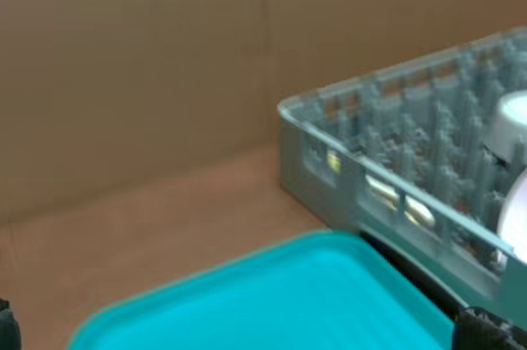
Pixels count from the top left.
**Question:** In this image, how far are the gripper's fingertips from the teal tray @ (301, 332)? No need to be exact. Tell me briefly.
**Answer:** 0.33 metres away.

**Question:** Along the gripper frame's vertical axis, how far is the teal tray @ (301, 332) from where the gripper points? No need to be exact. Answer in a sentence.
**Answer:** You'd move 0.23 metres down.

